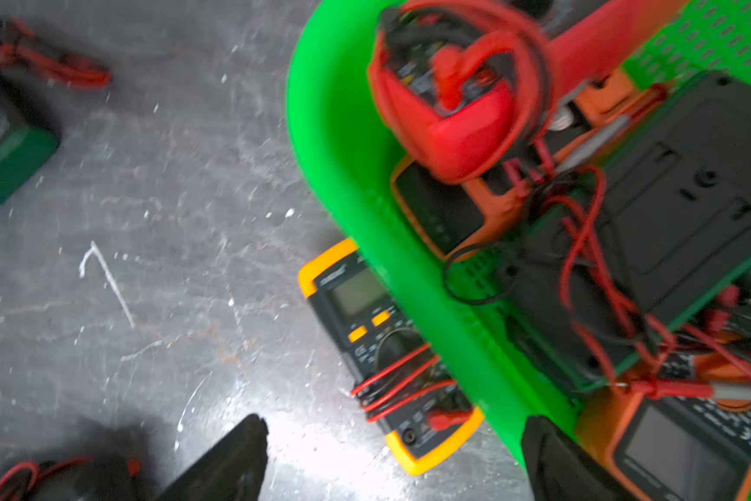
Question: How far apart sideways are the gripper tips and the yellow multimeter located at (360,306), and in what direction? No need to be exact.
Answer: 3 cm to the left

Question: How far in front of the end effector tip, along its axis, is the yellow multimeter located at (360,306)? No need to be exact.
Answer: 9 cm

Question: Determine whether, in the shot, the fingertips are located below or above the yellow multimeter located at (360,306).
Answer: below

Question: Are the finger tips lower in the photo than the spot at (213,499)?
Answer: no

